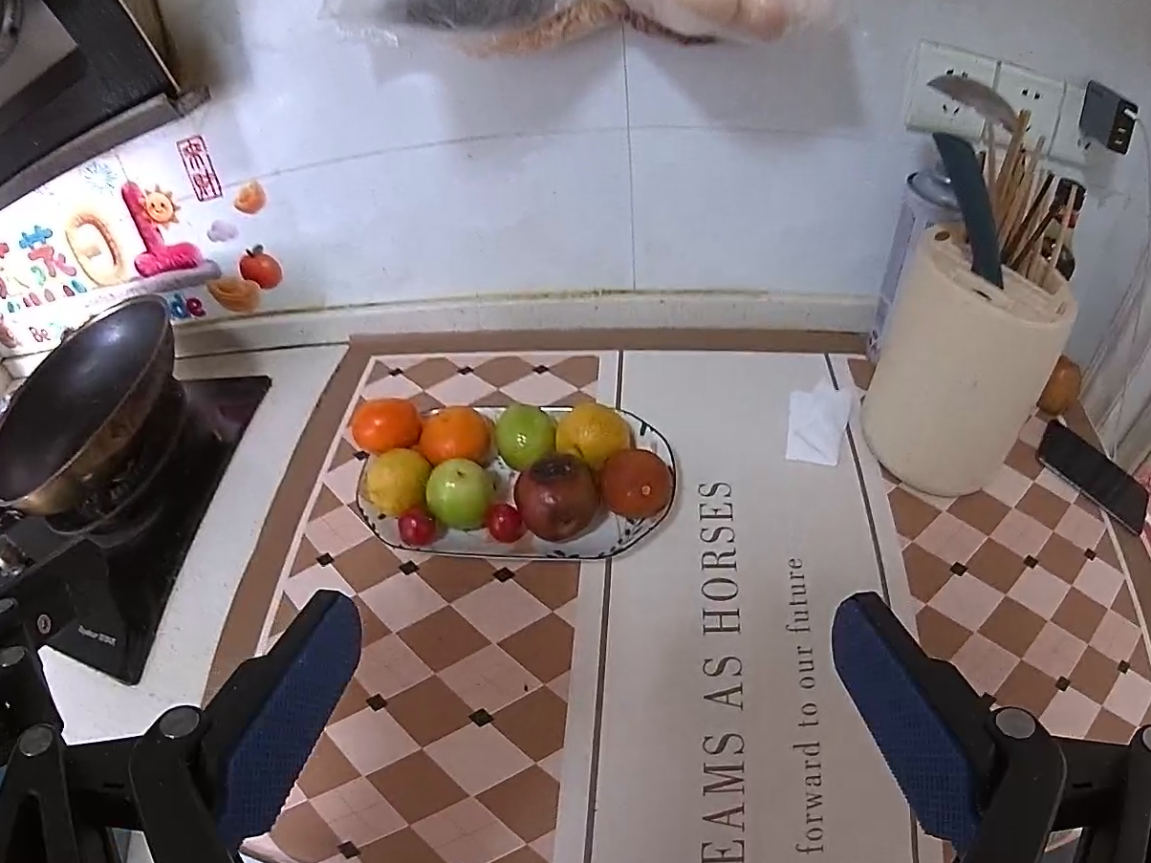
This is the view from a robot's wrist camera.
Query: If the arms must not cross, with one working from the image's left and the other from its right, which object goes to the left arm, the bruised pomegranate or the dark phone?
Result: the bruised pomegranate
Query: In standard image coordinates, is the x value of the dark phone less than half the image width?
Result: no
